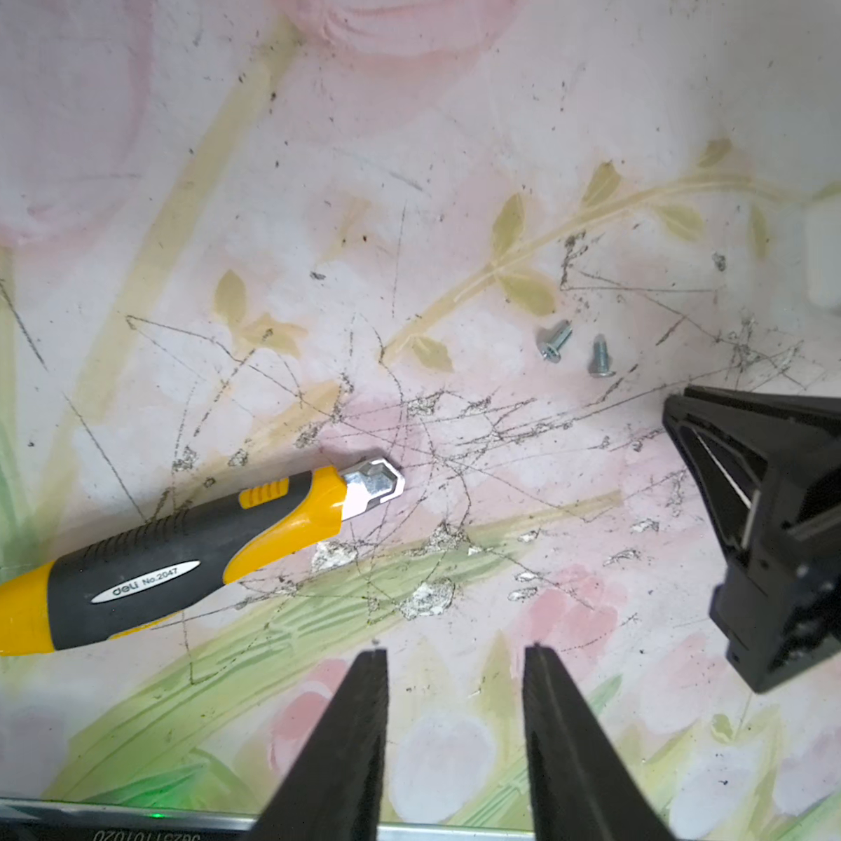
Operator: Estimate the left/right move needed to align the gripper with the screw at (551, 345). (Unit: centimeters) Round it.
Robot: right: 4
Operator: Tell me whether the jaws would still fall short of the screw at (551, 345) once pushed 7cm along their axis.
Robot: yes
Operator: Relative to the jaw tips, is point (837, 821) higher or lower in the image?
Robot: lower
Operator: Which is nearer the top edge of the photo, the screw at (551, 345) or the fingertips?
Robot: the screw at (551, 345)
